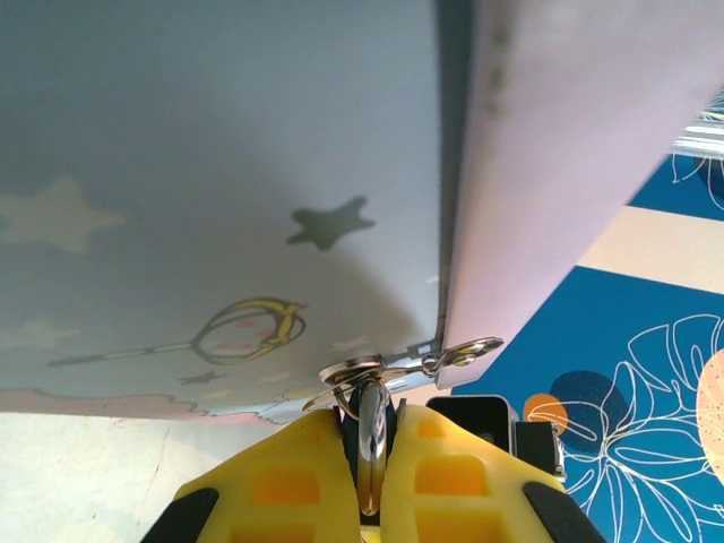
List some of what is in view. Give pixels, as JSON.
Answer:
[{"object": "hasp", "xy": [390, 368]}]

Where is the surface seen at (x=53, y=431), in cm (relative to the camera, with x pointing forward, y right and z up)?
(14.1, -9.9, -5.2)

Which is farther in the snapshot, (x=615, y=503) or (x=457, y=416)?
(x=615, y=503)

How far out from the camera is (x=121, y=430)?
0.172 meters

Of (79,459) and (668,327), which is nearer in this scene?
(79,459)

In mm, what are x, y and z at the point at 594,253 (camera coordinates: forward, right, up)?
(678, 356, 26)

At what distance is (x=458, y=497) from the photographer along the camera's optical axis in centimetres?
6.0

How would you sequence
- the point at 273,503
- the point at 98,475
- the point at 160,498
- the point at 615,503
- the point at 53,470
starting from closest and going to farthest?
the point at 273,503 → the point at 53,470 → the point at 98,475 → the point at 160,498 → the point at 615,503

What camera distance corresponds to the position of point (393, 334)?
8.0 centimetres

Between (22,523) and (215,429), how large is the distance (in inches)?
4.39

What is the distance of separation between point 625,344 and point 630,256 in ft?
0.443

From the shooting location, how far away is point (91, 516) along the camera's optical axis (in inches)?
6.53

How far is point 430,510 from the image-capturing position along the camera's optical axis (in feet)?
0.193

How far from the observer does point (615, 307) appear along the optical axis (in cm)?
65.2

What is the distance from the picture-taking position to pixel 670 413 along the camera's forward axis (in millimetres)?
603

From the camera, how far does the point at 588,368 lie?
63.6cm

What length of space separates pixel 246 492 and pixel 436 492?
3.1 cm

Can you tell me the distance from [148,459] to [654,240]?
2.386 ft
